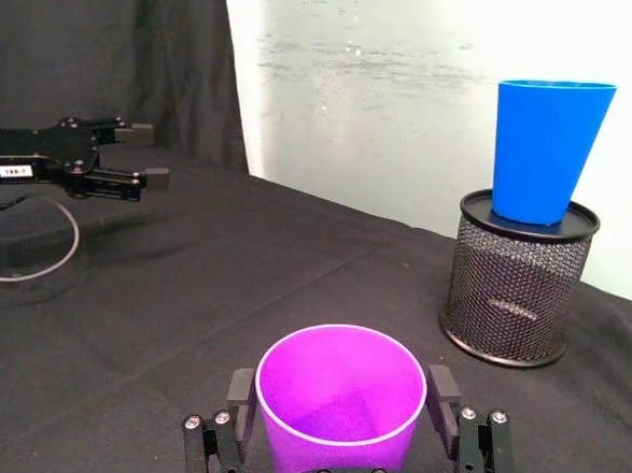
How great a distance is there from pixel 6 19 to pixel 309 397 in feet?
2.726

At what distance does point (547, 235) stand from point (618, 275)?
1.644 feet

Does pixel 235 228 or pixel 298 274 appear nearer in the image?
pixel 298 274

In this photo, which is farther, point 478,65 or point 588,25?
point 478,65

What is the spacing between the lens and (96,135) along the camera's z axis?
0.385m

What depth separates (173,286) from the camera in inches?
14.52

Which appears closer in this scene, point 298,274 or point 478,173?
point 298,274

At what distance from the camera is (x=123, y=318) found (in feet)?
1.062

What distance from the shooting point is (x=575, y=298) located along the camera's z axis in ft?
1.175

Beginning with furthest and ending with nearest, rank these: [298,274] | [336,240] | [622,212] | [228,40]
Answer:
[228,40]
[622,212]
[336,240]
[298,274]

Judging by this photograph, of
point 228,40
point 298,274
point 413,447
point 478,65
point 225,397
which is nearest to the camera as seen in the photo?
point 413,447

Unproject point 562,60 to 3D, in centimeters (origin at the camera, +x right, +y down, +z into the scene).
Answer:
(34.4, -24.6, 59.4)

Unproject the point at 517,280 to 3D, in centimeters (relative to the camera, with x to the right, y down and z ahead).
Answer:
(12.3, 2.7, 25.9)

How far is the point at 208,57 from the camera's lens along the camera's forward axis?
0.925m

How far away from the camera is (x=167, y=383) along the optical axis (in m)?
0.263

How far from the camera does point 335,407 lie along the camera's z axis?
172mm

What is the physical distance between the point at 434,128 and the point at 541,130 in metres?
0.538

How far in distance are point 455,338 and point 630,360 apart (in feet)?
0.376

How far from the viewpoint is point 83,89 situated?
2.544 feet

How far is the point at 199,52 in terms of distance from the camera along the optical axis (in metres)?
0.916

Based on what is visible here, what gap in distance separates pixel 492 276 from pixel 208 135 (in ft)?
2.795

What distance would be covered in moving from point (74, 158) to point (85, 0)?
581 mm

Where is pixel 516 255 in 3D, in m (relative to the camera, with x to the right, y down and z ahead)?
(0.119, 0.011, 0.253)
